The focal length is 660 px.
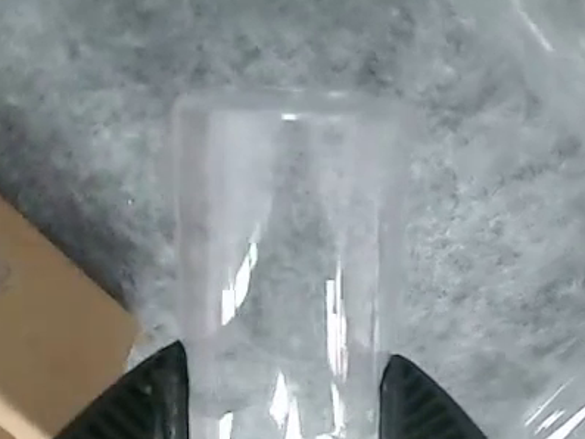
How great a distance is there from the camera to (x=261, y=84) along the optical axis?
15.7cm

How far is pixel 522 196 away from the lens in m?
0.17

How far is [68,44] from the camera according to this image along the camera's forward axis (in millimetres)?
154

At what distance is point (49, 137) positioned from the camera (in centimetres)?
16.1

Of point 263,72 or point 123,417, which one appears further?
point 263,72

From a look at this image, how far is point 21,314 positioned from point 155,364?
3.4cm

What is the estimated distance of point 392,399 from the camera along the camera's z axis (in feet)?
0.39

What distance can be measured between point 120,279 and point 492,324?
101mm

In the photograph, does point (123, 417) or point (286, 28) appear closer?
point (123, 417)

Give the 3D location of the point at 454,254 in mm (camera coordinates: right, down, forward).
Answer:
(42, 9, 173)

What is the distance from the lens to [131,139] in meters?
0.16

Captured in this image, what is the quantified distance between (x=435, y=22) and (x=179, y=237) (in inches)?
3.15

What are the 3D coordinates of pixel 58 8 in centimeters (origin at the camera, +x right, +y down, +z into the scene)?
(-5.2, -4.6, 15.1)

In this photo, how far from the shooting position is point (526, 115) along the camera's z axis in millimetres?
160

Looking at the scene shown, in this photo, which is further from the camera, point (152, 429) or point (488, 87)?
point (488, 87)

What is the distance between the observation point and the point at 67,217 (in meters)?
0.17

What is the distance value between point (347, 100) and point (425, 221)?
0.122ft

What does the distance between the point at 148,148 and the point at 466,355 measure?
0.10m

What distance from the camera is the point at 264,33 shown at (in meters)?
0.15

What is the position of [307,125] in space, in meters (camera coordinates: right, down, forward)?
(0.003, -0.021, 0.152)

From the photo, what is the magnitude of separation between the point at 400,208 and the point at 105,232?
7.5 centimetres
